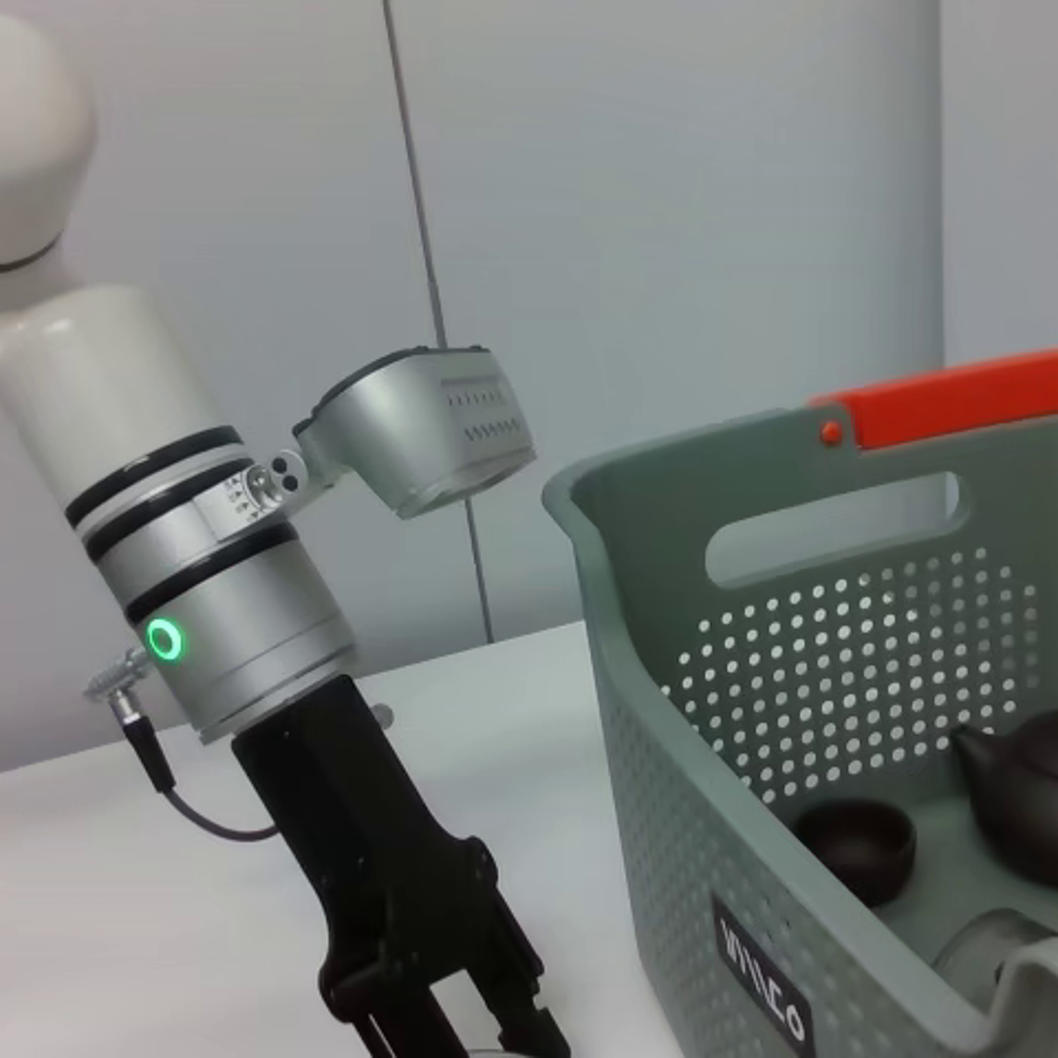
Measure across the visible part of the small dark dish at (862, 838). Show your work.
Actual span ≈ 4.4 cm
Edges: (828, 803), (906, 881)
Span in the image = √((906 − 828)² + (881 − 803)²) = 110 px
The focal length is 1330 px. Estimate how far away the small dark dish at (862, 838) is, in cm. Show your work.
Depth = focal length × actual span / span in the image = 1330 × 4.4 / 110 = 53.2 cm
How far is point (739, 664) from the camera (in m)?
0.515
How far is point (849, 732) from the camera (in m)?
0.543
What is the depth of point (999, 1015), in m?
0.228
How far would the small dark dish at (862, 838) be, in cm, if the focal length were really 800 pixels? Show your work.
Depth = focal length × actual span / span in the image = 800 × 4.4 / 110 = 32.0 cm
